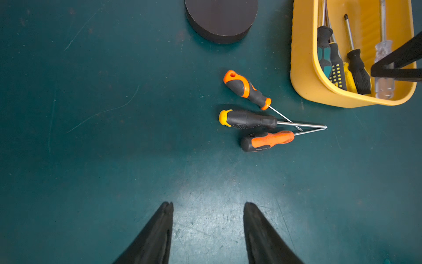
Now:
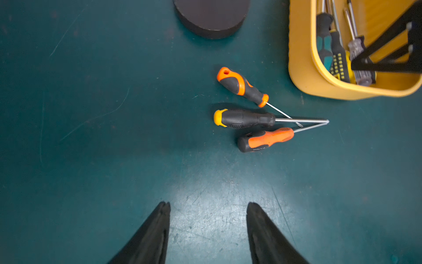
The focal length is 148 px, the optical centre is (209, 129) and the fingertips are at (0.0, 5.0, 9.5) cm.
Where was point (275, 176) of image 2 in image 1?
[275, 176]
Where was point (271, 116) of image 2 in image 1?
[274, 118]
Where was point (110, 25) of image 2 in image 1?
[123, 25]
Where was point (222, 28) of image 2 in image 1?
[229, 34]
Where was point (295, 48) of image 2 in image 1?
[297, 57]
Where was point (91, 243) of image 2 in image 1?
[93, 235]
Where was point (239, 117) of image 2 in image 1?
[243, 117]
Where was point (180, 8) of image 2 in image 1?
[191, 13]
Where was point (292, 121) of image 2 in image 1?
[293, 125]
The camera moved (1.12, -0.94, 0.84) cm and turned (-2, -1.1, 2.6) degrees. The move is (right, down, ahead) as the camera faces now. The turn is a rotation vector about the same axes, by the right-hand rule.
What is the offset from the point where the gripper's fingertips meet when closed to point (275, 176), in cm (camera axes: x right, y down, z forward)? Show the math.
Match in image 1: (275, 176)
Lens distortion: small
Without the rotation = (275, 176) rotated by (2, 1.1, -2.6) degrees = (280, 168)
Shift in y = 168 - 176 = -8 px, too small to triangulate
Depth ≈ 21.9 cm
Right of the camera ≈ 9.8 cm
Down from the camera ≈ 6.5 cm
From the fingertips = (right, down, depth) - fingertips = (9.8, 6.5, 21.9) - (0.0, 5.0, 9.5) = (9.8, 1.5, 12.4) cm
If I closed now, would that point be between the fingertips? no
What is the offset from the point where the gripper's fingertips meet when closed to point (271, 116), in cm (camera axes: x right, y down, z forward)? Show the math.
Match in image 1: (274, 118)
Lens distortion: small
Without the rotation = (274, 118) rotated by (2, 1.1, -2.6) degrees = (277, 110)
Shift in x = 277 - 271 = 6 px, too small to triangulate
Depth ≈ 21.0 cm
Right of the camera ≈ 8.9 cm
Down from the camera ≈ -1.7 cm
From the fingertips = (right, down, depth) - fingertips = (8.9, -1.7, 21.0) - (0.0, 5.0, 9.5) = (8.9, -6.7, 11.5) cm
If I closed now, would that point be between the fingertips? no
